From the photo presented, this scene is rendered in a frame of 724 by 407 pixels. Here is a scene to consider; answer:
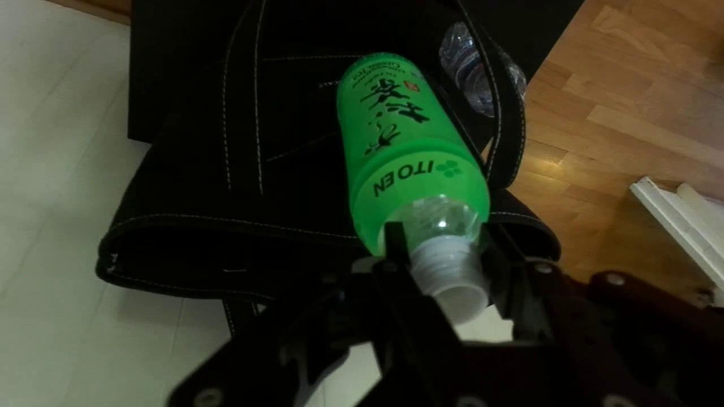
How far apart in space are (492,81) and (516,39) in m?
0.284

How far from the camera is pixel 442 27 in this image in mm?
557

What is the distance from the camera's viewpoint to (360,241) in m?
0.386

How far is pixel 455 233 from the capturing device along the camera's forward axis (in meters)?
0.166

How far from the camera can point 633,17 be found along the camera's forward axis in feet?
3.556

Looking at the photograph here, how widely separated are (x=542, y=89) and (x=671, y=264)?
1370 millimetres

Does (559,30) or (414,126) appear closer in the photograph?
(414,126)

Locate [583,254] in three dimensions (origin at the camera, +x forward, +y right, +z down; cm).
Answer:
(177.3, 93.2, 21.4)

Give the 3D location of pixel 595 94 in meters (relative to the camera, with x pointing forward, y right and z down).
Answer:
(1.229, 0.683, -0.326)

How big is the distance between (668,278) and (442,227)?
241.3cm

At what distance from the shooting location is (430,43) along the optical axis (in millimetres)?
569

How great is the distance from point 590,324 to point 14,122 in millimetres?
757

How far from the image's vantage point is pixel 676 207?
1.479 m

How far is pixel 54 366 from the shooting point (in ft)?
1.338

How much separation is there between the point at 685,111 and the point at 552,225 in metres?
0.557

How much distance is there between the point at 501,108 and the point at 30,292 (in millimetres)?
518

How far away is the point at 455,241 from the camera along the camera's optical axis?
15.9 cm

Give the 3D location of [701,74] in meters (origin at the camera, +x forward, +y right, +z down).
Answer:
(1.257, 1.018, -0.395)

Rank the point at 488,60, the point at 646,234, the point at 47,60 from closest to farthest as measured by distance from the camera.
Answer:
the point at 488,60, the point at 47,60, the point at 646,234

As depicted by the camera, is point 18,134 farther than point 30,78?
No

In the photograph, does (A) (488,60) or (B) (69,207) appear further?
(B) (69,207)

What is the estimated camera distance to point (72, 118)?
64.0cm

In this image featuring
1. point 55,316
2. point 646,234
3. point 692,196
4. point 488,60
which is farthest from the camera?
point 646,234
